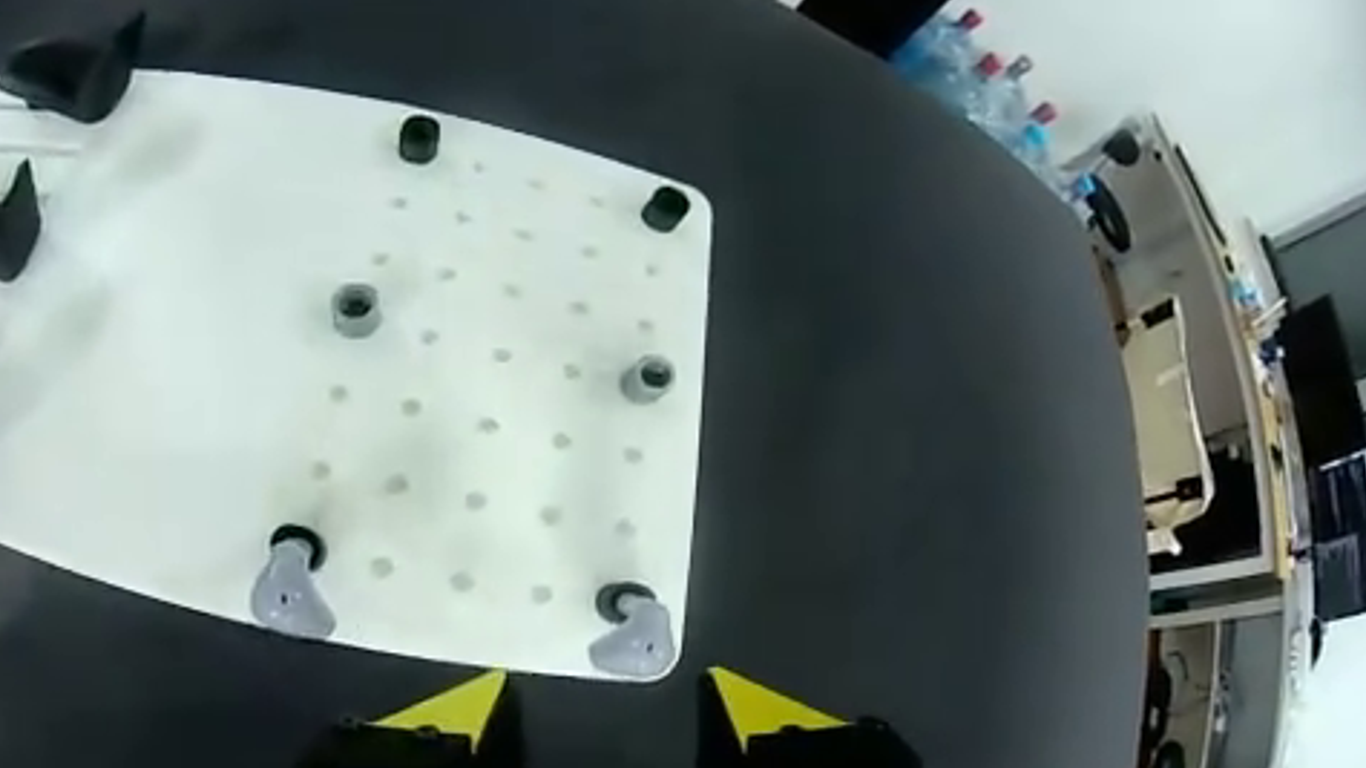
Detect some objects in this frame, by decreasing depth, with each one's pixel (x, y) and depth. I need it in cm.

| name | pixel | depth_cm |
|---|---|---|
| plastic water bottle | [1010, 96] | 126.5 |
| plastic water bottle | [944, 44] | 122.3 |
| plastic water bottle | [979, 87] | 119.7 |
| plastic water bottle | [1030, 142] | 109.9 |
| gray plastic part | [648, 378] | 16.6 |
| gray plastic part | [355, 312] | 13.6 |
| gray plastic part | [642, 645] | 12.0 |
| gray plastic part | [286, 599] | 9.6 |

